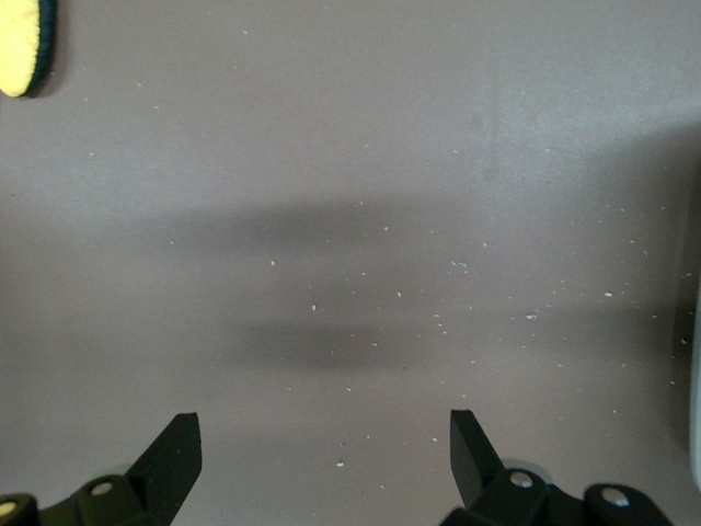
depth of point [241, 25] (millimeters)	268
point [506, 431] depth (millimeters)	289
point [569, 94] z-depth (millimeters)	244
d(point [507, 432], point [506, 431]) (millimeters)	1
